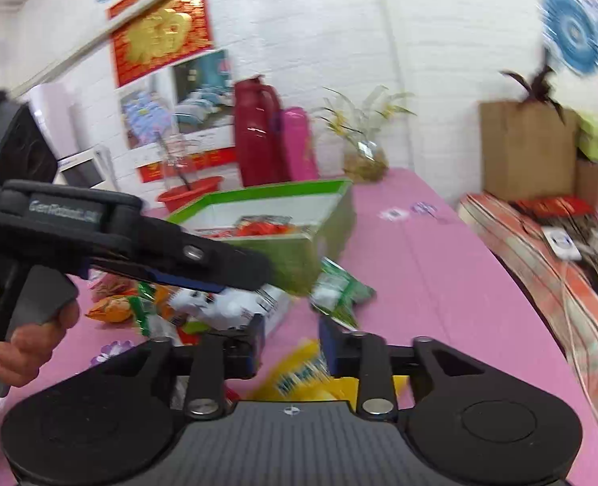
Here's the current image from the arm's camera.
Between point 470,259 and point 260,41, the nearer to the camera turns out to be point 470,259.
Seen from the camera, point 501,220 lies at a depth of 20.8 inches.
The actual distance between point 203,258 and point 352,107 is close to 28.1 inches.
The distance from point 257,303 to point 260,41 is 28.1 inches.
